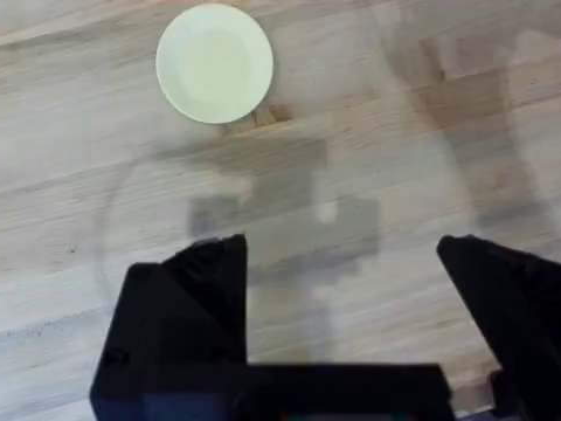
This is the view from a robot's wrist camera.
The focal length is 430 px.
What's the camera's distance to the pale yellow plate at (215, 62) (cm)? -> 42.1 cm
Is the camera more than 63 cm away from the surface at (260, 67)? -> nope
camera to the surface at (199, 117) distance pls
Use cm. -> 42.1 cm
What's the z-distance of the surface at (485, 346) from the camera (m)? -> 0.482 m
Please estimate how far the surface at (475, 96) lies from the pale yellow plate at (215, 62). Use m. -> 0.270 m
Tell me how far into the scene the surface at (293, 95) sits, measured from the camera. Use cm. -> 43.6 cm
